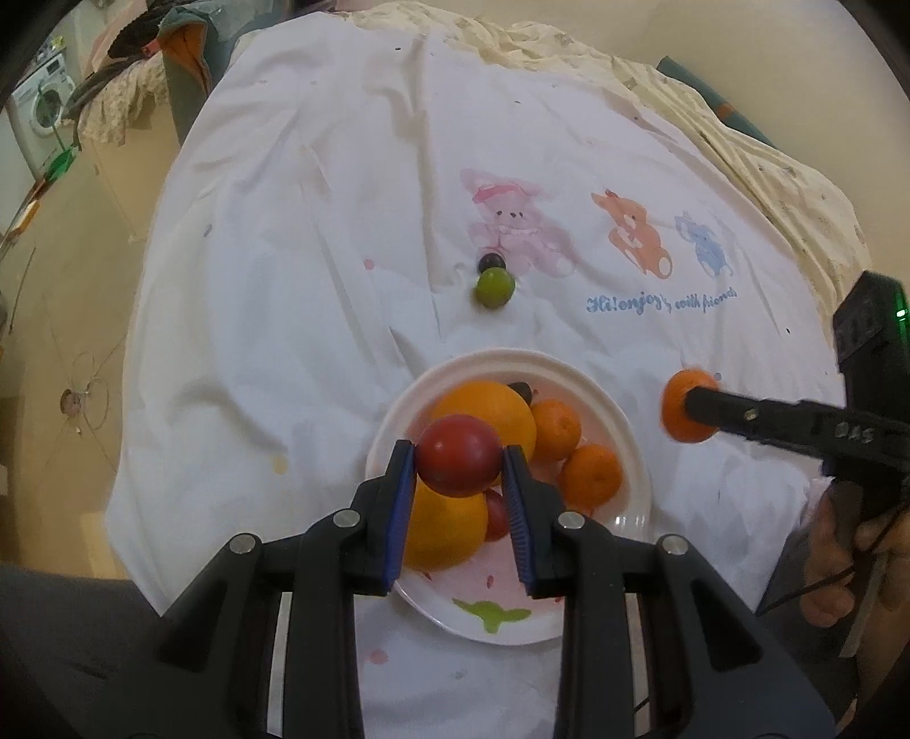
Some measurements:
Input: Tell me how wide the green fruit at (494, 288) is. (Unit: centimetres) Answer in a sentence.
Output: The green fruit at (494, 288) is approximately 3.4 cm in width.
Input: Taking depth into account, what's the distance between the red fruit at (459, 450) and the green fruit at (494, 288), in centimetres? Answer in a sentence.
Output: The red fruit at (459, 450) and the green fruit at (494, 288) are 18.6 cm apart.
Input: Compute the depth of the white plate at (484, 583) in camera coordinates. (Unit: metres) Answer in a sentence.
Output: The white plate at (484, 583) has a depth from the camera of 0.189 m.
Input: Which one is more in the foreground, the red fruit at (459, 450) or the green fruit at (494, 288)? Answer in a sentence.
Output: Between the green fruit at (494, 288) and the red fruit at (459, 450), the nearer to the camera turns out to be the red fruit.
